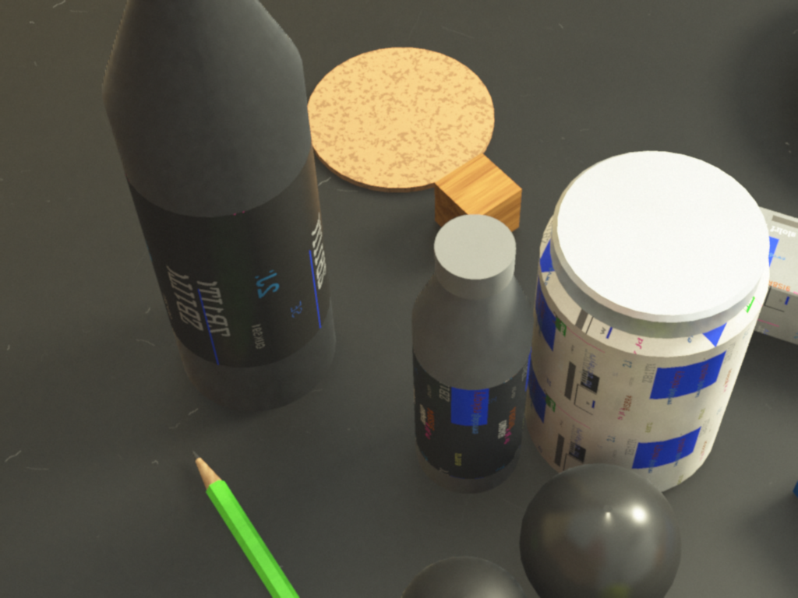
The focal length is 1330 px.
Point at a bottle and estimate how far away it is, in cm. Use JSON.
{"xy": [471, 357], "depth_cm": 51.2}
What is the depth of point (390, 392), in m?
0.636
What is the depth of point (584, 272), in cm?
49.6
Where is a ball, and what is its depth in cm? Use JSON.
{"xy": [600, 536], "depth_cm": 52.1}
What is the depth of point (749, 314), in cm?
50.5
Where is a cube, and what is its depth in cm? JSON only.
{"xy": [478, 194], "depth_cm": 66.4}
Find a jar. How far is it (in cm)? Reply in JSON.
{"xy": [643, 314], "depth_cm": 48.6}
